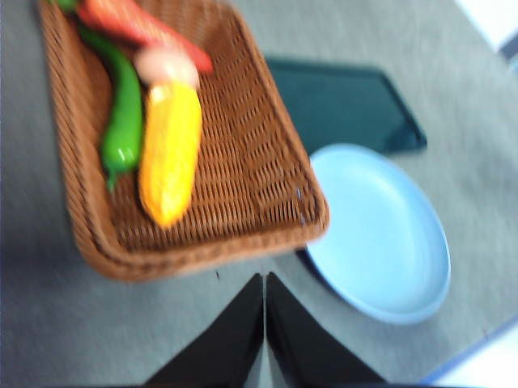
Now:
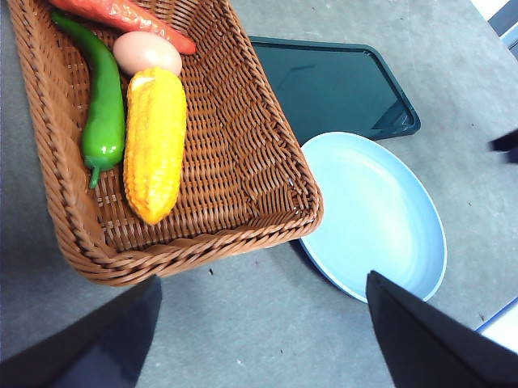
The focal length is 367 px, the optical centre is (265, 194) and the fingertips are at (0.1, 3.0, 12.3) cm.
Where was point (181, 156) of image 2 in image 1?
[193, 165]
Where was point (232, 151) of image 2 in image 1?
[242, 160]
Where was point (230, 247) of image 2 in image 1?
[237, 250]
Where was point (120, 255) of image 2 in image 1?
[131, 254]
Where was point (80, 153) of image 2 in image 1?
[99, 158]
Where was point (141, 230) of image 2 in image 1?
[152, 232]
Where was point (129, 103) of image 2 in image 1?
[147, 112]
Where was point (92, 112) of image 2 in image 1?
[112, 120]
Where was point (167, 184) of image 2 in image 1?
[180, 190]
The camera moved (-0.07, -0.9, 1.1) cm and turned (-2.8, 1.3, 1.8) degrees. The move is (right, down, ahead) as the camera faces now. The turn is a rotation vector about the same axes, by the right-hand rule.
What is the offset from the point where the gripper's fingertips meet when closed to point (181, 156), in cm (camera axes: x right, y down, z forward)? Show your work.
Match in image 1: (193, 165)
Lens distortion: small
Corrected for the turn = (193, 165) rotated by (2.8, -1.3, -1.8) degrees = (183, 149)
Disparity in y = 149 - 156 = -7 px, too small to triangulate
Depth by eye ≈ 28.7 cm
Right of the camera = (x - centre x) · depth / focal length = (181 - 265) · 28.7 / 367 = -6.6 cm
Down from the camera = (y - centre y) · depth / focal length = (156 - 194) · 28.7 / 367 = -3.0 cm
Offset = (right, down, depth) - fingertips = (-6.6, -3.0, 28.7) - (0.1, 3.0, 12.3) = (-6.7, -6.0, 16.4) cm
If I closed now, would that point be between the fingertips? no
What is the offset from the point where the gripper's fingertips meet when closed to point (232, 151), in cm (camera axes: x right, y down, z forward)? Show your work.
Match in image 1: (242, 160)
Lens distortion: small
Corrected for the turn = (242, 160) rotated by (2.8, -1.3, -1.8) degrees = (232, 143)
Disparity in y = 143 - 151 = -8 px, too small to triangulate
Depth by eye ≈ 36.2 cm
Right of the camera = (x - centre x) · depth / focal length = (232 - 265) · 36.2 / 367 = -3.3 cm
Down from the camera = (y - centre y) · depth / focal length = (151 - 194) · 36.2 / 367 = -4.2 cm
Offset = (right, down, depth) - fingertips = (-3.3, -4.2, 36.2) - (0.1, 3.0, 12.3) = (-3.4, -7.2, 23.9) cm
If I closed now, would that point be between the fingertips? no
